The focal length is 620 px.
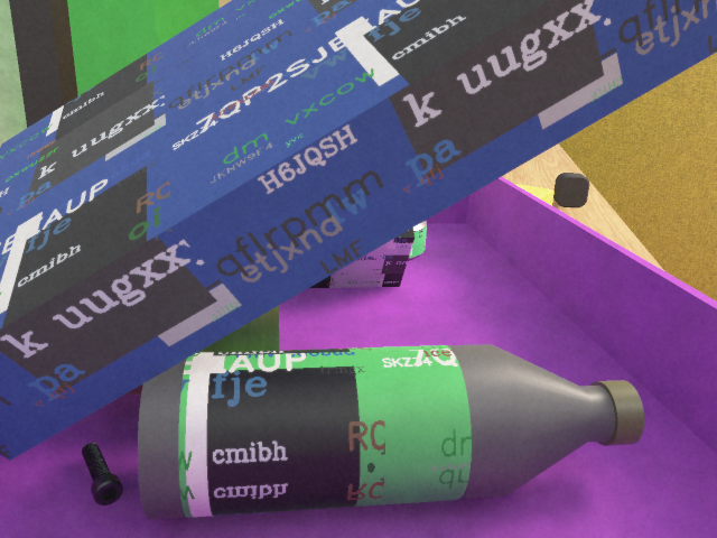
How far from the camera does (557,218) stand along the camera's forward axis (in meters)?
0.51

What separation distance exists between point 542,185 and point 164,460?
2.800 ft

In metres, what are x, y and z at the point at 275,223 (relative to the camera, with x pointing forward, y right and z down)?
(0.221, -0.030, -0.016)

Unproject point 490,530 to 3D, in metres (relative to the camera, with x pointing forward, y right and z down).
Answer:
(0.270, 0.057, 0.113)

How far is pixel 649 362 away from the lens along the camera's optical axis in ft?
1.26

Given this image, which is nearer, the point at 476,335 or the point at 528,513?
the point at 528,513

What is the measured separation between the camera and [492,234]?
0.66 meters

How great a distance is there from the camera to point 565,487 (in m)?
0.30

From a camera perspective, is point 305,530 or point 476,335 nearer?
point 305,530

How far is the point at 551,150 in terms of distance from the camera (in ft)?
4.36

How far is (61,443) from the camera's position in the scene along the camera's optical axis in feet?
1.04

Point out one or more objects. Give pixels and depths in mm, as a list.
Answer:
- bolt (101, 476): 275 mm
- charger (571, 189): 838 mm
- bottle (362, 427): 248 mm

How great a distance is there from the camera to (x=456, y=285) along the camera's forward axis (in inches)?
21.54

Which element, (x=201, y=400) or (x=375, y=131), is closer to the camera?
(x=375, y=131)

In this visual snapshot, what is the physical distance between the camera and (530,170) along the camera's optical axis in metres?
1.10

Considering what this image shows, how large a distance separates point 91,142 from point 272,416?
0.549 ft

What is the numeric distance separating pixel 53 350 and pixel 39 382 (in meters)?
0.02

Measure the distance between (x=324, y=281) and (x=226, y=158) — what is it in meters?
0.30
